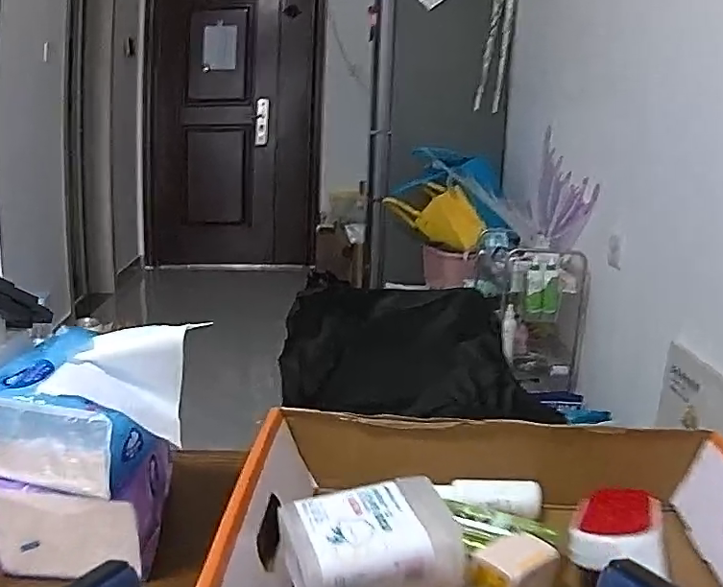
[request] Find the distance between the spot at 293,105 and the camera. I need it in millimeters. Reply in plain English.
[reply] From where the picture was taken, the spot at 293,105 is about 4587 millimeters away.
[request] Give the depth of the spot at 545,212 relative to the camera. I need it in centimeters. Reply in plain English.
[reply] The camera sees the spot at 545,212 at a depth of 245.7 centimeters.
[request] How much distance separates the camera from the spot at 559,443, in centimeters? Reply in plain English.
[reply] The spot at 559,443 lies at roughly 49.5 centimeters from the camera.
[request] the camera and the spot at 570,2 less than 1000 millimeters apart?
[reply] no
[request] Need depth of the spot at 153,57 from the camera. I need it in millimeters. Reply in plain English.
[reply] The spot at 153,57 appears at a camera distance of 4413 millimeters.
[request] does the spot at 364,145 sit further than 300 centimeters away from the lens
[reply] yes
